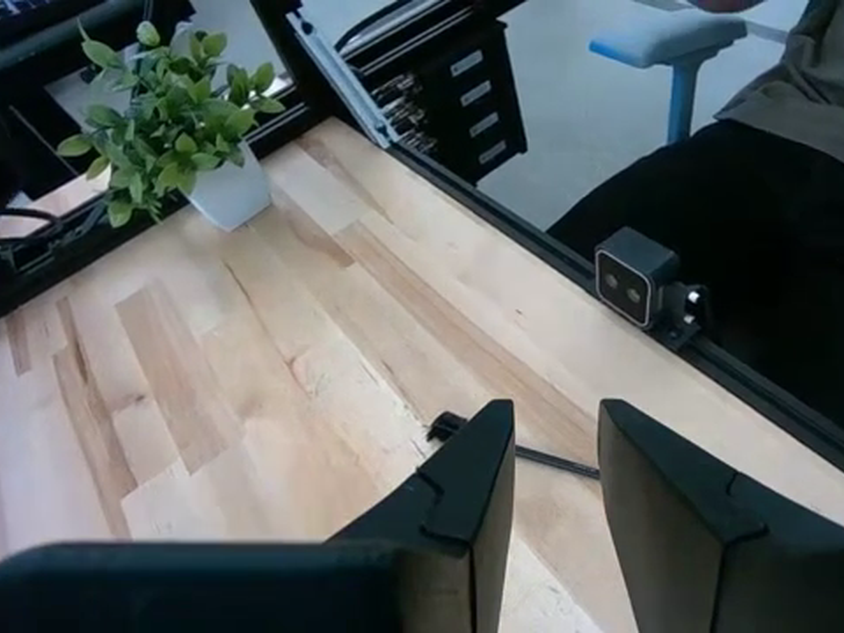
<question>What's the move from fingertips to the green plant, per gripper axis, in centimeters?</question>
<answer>left 27.3, up 3.8 and forward 35.2</answer>
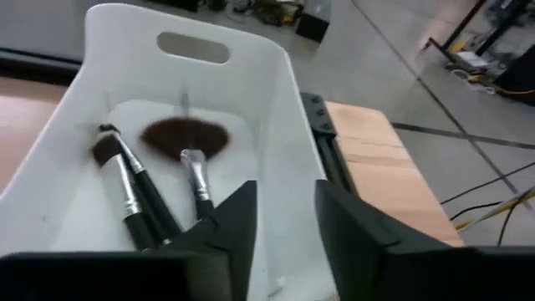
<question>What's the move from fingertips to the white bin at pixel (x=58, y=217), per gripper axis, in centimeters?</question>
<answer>left 13.0, down 3.6 and forward 3.5</answer>
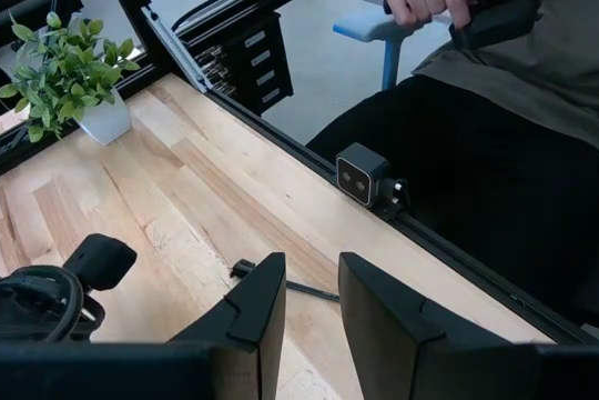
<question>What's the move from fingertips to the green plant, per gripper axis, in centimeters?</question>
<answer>left 26.6, up 4.1 and forward 34.9</answer>
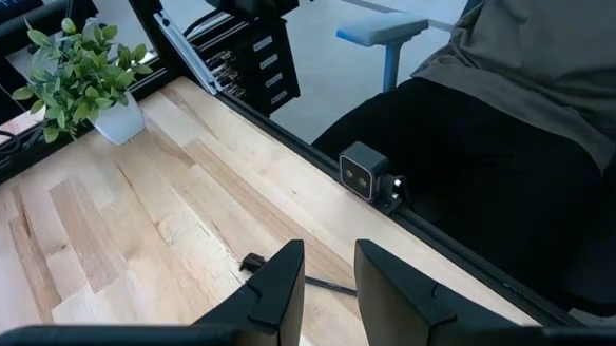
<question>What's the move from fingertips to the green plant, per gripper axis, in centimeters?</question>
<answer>left 28.5, up 3.2 and forward 34.2</answer>
